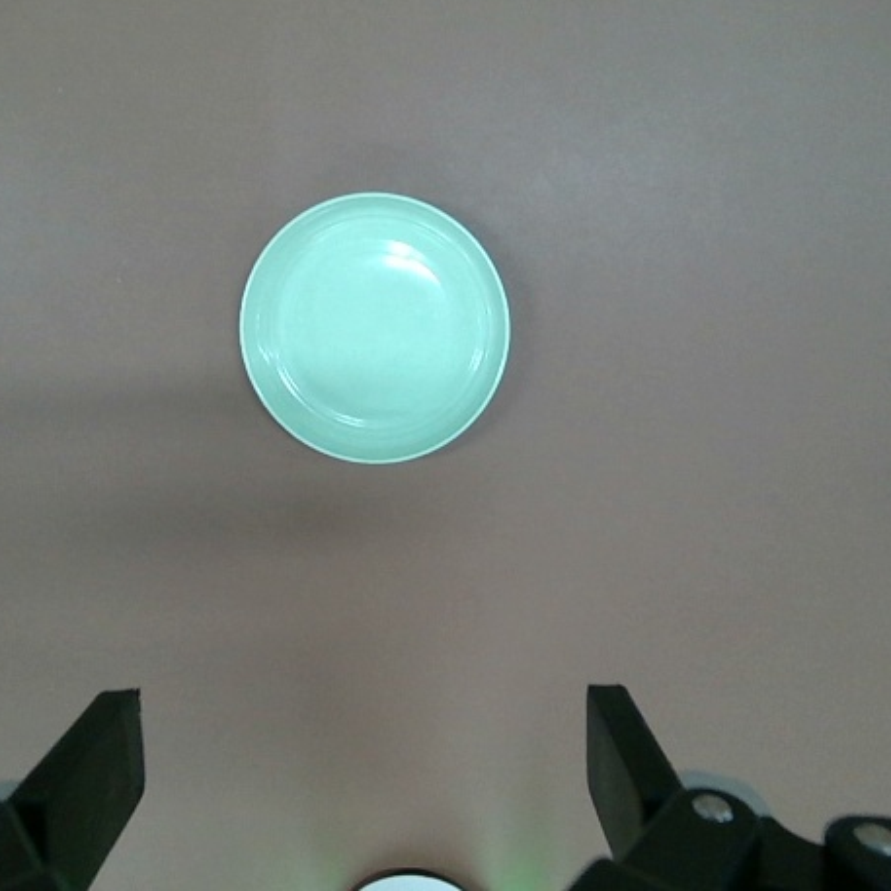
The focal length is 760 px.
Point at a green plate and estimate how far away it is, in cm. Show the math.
Location: (373, 307)
Edges: (374, 193), (374, 463)
Size in pixels = 463 - 193 = 270 px
Physical size ≈ 19.7 cm
Depth = focal length · physical size / size in pixels = 760 · 19.7 / 270 = 55.5 cm
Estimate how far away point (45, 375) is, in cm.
59.0
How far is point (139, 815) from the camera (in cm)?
66.9
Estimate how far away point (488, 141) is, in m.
0.546
